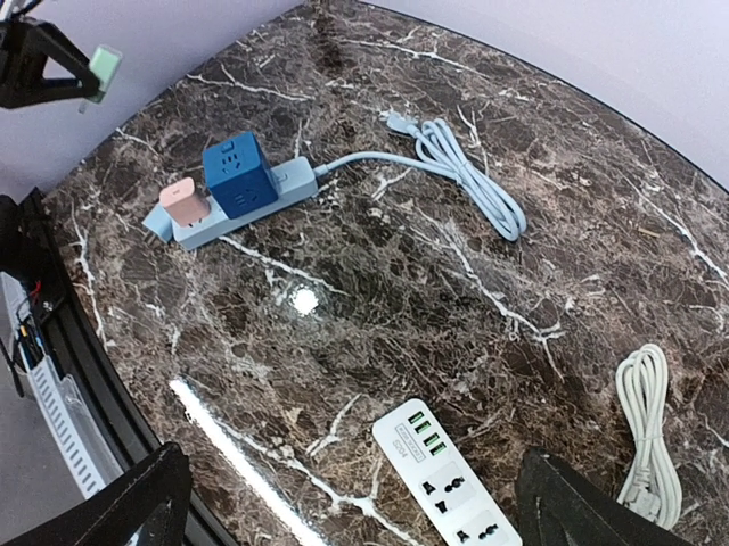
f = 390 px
(1) Would it be false to say the white power strip is to the right of the blue cube at pixel (242, 182) from the camera's view?
Solution: no
(2) Would the claim 'the white power strip sits to the left of the blue cube at pixel (242, 182) from the camera's view' be accurate?
Solution: no
